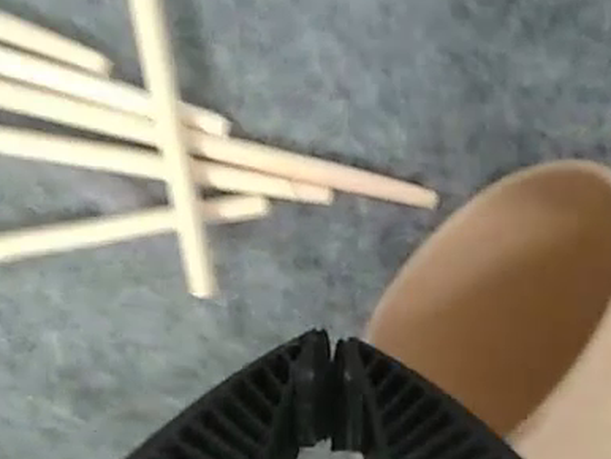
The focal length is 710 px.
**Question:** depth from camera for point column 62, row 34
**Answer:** 16.6 cm

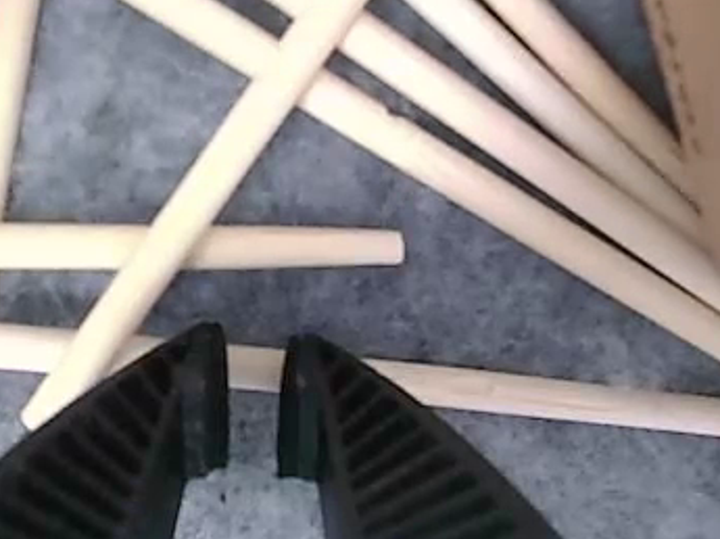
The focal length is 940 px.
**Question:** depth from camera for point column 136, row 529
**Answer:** 9.2 cm

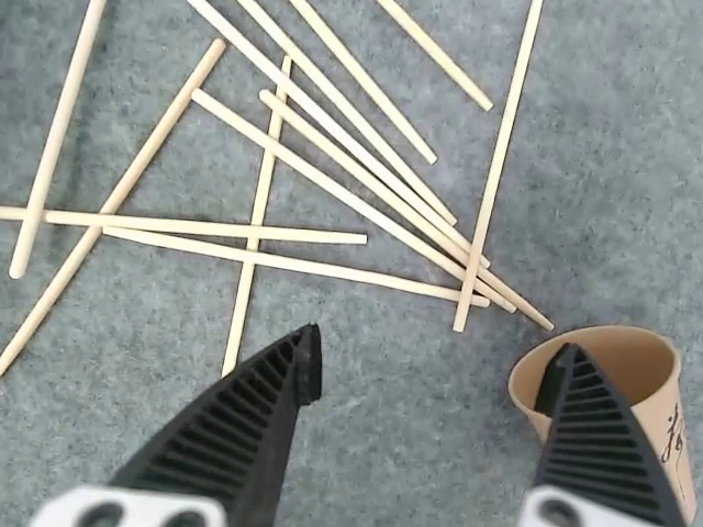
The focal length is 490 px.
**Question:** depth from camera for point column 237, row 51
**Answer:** 24.0 cm

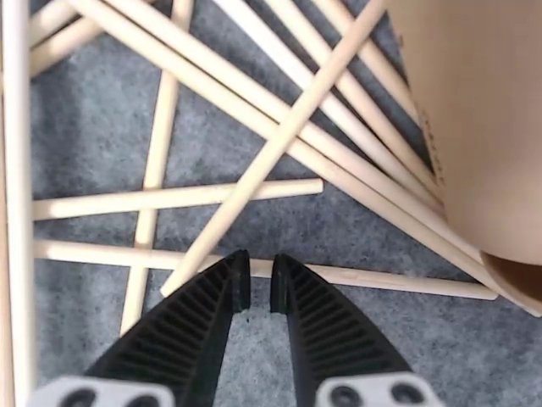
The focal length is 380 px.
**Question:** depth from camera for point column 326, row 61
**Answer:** 11.5 cm

